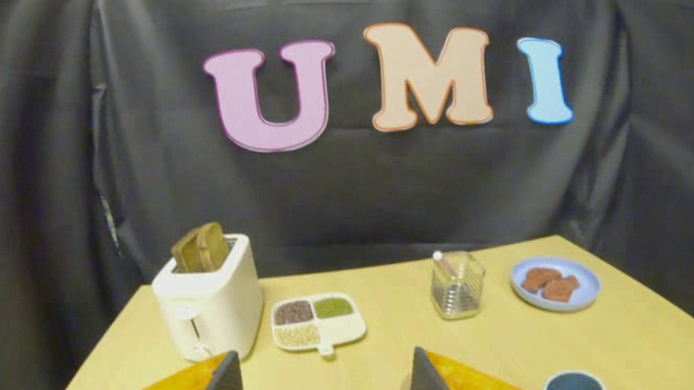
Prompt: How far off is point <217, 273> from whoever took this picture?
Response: Depth: 0.435 meters.

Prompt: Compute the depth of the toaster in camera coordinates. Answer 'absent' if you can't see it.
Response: I'd estimate 0.399 meters.

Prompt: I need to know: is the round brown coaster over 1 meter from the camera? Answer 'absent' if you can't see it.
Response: absent

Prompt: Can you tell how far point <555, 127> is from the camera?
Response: Roughly 0.858 meters from the viewpoint.

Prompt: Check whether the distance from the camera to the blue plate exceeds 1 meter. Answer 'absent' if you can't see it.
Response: No.

